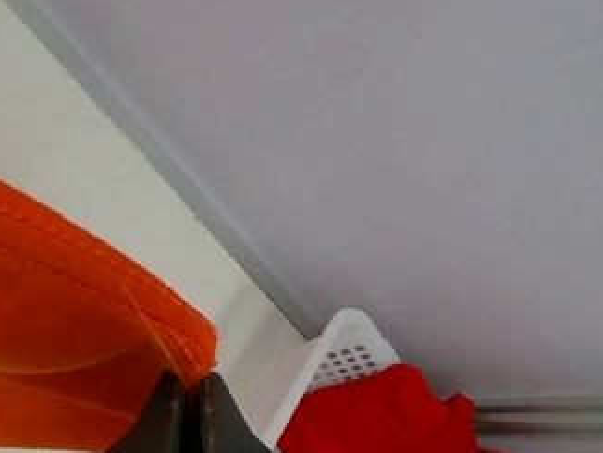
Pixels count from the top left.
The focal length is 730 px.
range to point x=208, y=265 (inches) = 25.5
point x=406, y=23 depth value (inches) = 19.0
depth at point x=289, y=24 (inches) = 20.1
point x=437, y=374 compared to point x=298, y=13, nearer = point x=298, y=13
